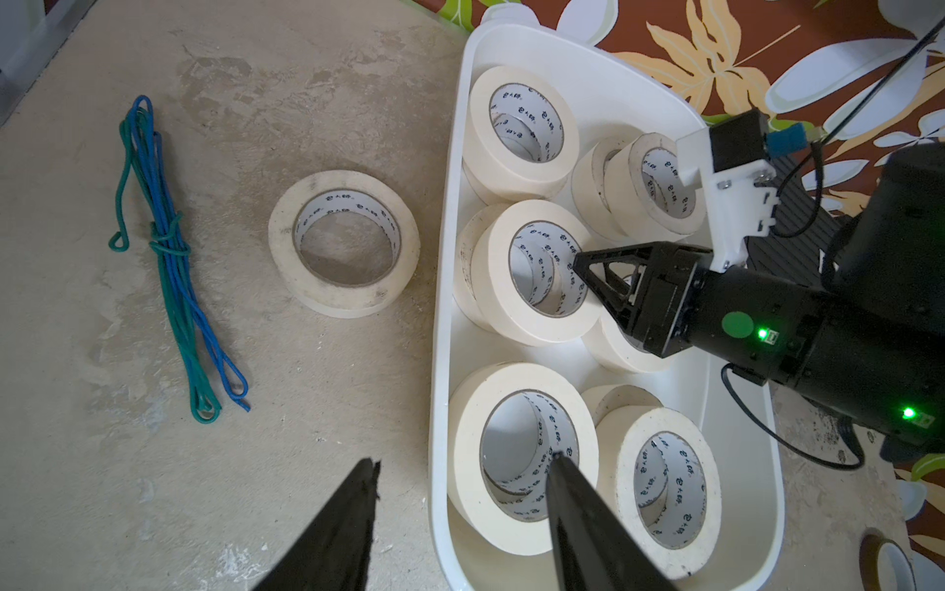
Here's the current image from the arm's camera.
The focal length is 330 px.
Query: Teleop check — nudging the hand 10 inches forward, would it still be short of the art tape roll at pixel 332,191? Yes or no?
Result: no
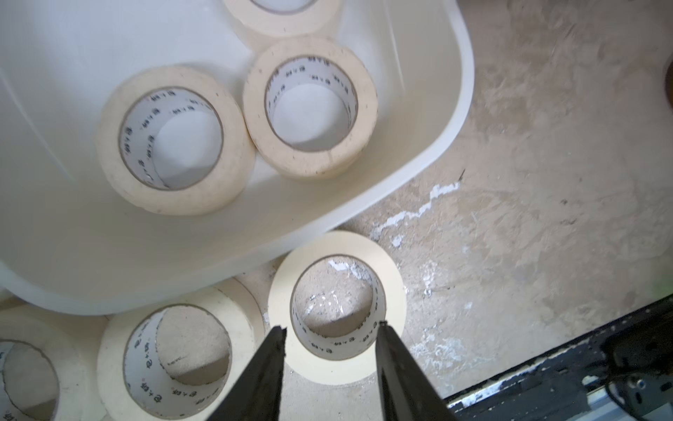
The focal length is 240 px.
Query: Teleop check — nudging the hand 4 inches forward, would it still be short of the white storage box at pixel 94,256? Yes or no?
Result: no
